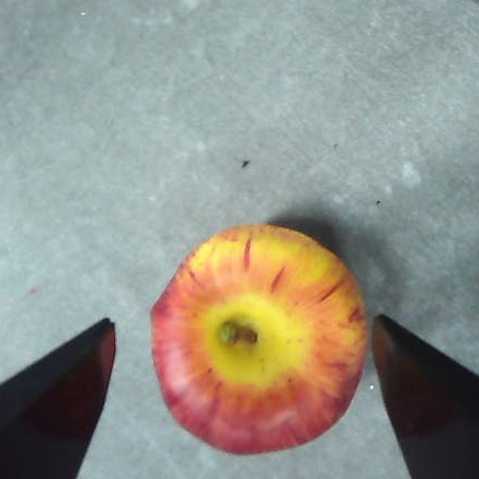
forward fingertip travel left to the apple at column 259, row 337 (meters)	0.017
